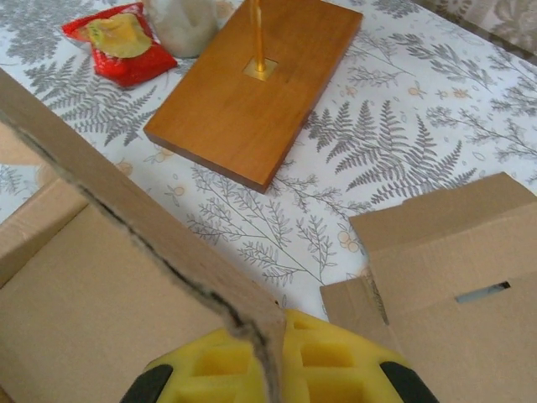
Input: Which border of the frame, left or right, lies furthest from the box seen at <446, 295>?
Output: Left
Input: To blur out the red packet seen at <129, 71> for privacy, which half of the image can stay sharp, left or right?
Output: Right
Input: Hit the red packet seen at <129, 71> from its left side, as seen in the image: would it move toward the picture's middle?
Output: Yes
